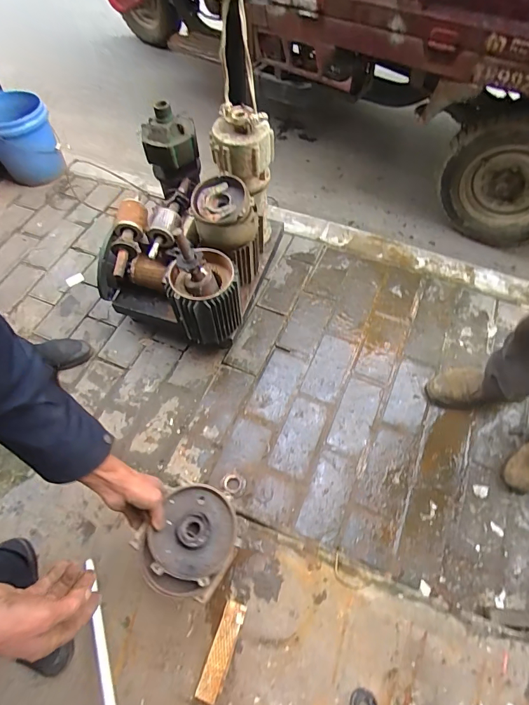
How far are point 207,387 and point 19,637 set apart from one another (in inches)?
32.31

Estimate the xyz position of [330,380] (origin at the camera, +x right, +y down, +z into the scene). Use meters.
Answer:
(0.204, 0.086, 1.193)

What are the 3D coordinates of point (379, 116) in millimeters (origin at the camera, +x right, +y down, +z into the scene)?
(620, -1276, 2083)

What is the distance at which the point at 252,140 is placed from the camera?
1044 millimetres

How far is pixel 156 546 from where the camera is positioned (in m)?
0.654

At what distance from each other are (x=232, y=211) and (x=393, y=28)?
0.973 m

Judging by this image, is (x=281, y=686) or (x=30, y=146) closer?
(x=281, y=686)

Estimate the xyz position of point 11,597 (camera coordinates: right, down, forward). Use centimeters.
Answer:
(-27.1, 26.3, 41.2)

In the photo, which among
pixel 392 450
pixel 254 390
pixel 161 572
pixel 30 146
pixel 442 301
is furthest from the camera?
pixel 30 146

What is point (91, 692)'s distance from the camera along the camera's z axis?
711 mm

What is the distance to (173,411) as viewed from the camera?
115.3 centimetres

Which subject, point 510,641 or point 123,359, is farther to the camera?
point 123,359

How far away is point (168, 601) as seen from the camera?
2.606 ft

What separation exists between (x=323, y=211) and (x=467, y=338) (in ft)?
3.396

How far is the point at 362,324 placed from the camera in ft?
4.292

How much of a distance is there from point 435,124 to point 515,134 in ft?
1.146

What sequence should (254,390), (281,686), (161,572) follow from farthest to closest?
(254,390), (281,686), (161,572)

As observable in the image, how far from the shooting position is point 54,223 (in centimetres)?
165.4

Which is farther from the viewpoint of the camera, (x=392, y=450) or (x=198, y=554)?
(x=392, y=450)

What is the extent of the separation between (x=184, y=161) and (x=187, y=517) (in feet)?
3.398

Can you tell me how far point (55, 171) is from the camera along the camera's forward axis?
6.027ft

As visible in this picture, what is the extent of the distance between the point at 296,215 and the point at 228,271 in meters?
0.738

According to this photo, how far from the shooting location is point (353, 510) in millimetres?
993
